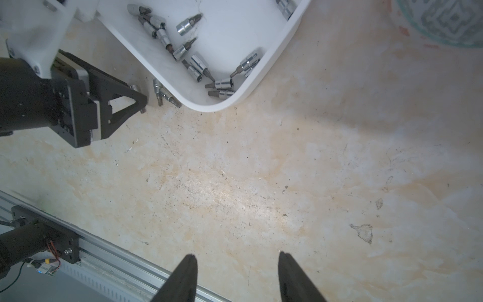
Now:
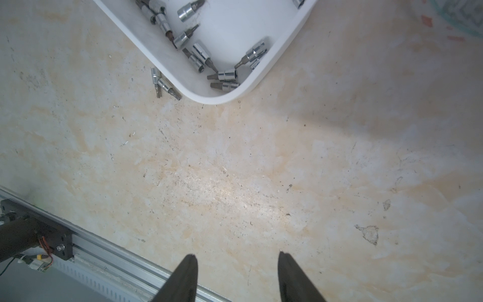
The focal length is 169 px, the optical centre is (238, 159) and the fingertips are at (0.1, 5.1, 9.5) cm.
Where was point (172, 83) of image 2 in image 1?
[171, 92]
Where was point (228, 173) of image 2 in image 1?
[226, 176]
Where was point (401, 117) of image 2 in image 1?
[389, 119]
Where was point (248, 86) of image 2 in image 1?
[242, 93]
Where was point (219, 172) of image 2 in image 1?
[218, 175]
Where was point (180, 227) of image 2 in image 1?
[182, 229]
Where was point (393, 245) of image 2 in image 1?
[387, 243]
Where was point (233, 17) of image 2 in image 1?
[228, 30]
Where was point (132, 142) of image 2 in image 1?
[135, 148]
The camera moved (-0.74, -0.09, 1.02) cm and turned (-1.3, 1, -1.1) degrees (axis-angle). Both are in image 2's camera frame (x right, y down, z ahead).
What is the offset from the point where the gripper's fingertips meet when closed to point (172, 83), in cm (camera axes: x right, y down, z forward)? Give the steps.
Same point in image 1: (171, 92)
Lens distortion: small
Without the rotation = (171, 92) rotated by (1.3, -1, 1.1) degrees = (168, 86)
Parallax in x = 168 − 172 = -4 px, too small to triangulate
Depth ≈ 22.9 cm
Right of the camera ≈ -9.0 cm
Down from the camera ≈ -9.6 cm
From the fingertips = (right, down, depth) − fingertips = (-9.0, -9.6, 22.9) − (0.1, 5.1, 9.5) = (-9.1, -14.7, 13.4) cm
Between the fingers? no
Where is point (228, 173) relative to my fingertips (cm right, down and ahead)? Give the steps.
Same point in image 1: (226, 176)
Lens distortion: small
Without the rotation = (226, 176) rotated by (1.3, -1, 1.1) degrees = (223, 172)
Parallax in x = 223 − 228 = -5 px, too small to triangulate
Depth ≈ 23.2 cm
Right of the camera = (x − centre x) × depth ÷ focal length = (228 − 238) × 23.2 ÷ 169 = -1.4 cm
Down from the camera = (y − centre y) × depth ÷ focal length = (173 − 159) × 23.2 ÷ 169 = 1.9 cm
From the fingertips = (right, down, depth) − fingertips = (-1.4, 1.9, 23.2) − (0.1, 5.1, 9.5) = (-1.5, -3.2, 13.7) cm
Between the fingers? no
